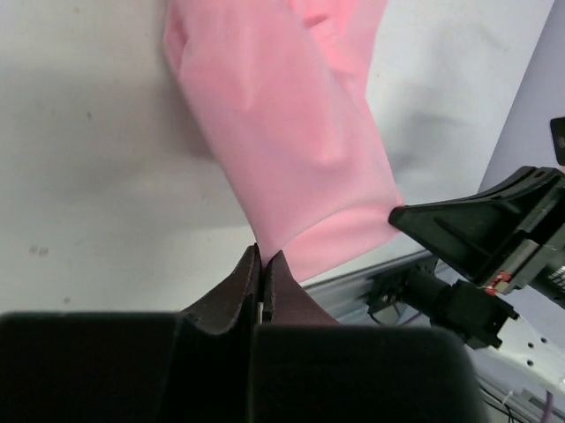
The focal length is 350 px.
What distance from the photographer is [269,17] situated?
20.4cm

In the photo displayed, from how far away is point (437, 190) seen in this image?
20.96 inches

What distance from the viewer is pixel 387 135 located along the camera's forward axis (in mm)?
383

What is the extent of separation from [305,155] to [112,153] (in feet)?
0.373

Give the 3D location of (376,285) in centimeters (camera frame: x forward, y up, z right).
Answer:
(50.0, -10.5, 13.8)

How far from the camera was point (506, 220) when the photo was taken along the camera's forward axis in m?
0.261

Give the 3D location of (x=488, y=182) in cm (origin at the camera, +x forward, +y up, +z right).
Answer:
(72.8, 6.6, 44.1)

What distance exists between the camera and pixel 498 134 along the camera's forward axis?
2.028 ft

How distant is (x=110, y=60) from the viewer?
0.184 m

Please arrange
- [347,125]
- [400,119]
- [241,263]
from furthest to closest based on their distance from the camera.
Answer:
[400,119] → [347,125] → [241,263]

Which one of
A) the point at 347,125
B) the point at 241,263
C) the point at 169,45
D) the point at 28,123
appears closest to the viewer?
the point at 241,263

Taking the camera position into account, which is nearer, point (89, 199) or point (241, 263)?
point (241, 263)

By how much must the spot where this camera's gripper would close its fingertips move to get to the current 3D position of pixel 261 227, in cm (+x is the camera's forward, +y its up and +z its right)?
(0.1, 1.2, -0.3)

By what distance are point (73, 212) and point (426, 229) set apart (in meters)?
0.253

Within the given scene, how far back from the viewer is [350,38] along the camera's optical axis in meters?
0.274

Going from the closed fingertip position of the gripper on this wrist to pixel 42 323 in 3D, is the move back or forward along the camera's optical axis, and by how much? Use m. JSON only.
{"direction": "back", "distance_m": 0.116}

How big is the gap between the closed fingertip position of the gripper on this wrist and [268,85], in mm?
107

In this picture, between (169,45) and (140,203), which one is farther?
(140,203)

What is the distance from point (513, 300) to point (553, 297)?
1.786 ft

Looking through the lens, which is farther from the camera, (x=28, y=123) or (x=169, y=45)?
(x=169, y=45)

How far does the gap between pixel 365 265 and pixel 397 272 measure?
0.277 ft

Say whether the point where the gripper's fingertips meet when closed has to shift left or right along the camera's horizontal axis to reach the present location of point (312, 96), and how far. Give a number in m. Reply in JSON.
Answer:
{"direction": "right", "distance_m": 0.025}

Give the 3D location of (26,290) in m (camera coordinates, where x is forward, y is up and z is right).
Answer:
(0.199, -0.045, -0.149)

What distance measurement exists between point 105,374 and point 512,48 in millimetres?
665

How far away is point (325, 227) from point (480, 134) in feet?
1.515

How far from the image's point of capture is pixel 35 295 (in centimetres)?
20.4

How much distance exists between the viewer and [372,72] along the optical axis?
32.9 centimetres
